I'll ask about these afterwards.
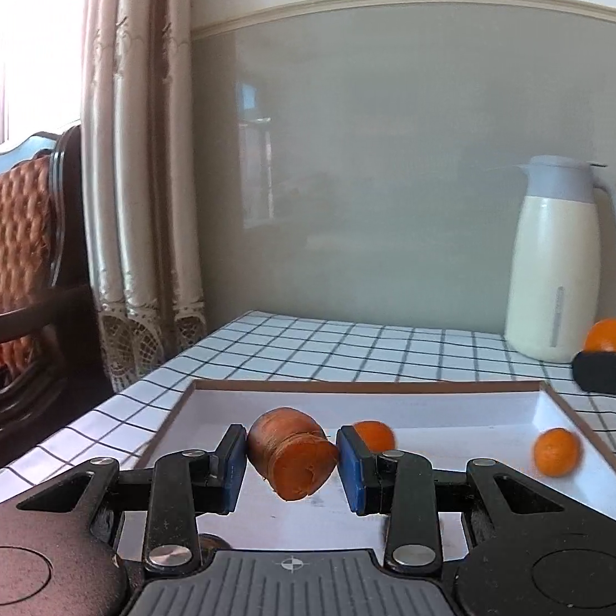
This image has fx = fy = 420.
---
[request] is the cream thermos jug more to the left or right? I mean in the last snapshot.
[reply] right
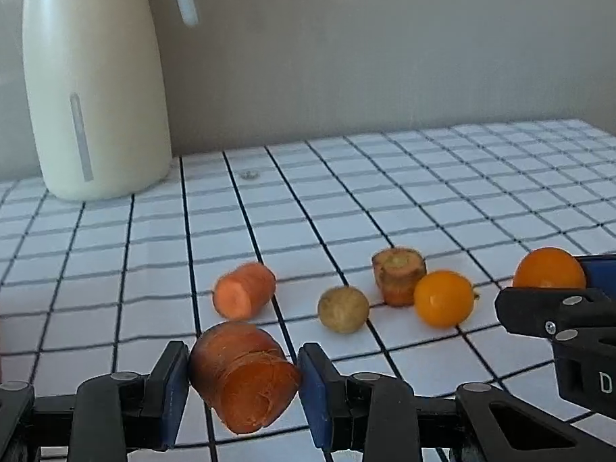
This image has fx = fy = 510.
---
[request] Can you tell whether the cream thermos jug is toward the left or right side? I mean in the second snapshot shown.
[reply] left
